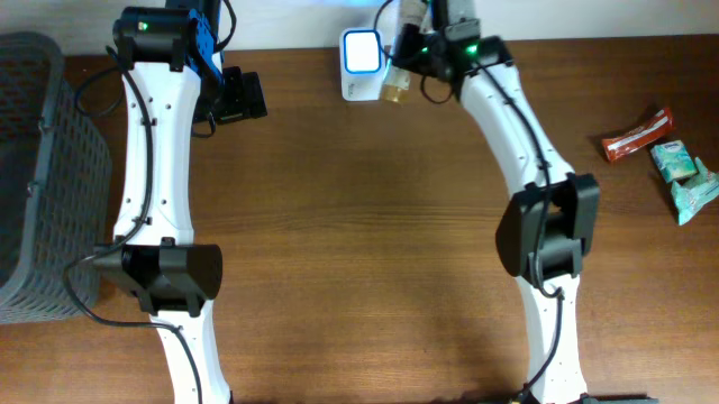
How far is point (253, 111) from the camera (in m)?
0.698
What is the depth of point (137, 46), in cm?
49.9
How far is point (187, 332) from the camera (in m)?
0.584
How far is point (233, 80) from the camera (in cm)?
68.5
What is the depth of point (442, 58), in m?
0.670
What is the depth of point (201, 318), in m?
0.580
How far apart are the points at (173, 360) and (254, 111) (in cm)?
33.4
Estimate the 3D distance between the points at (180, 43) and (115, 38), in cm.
7.4
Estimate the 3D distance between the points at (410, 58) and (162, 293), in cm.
50.9
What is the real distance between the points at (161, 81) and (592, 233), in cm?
48.8
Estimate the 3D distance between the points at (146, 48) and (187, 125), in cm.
8.1
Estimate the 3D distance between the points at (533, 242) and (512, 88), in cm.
19.3
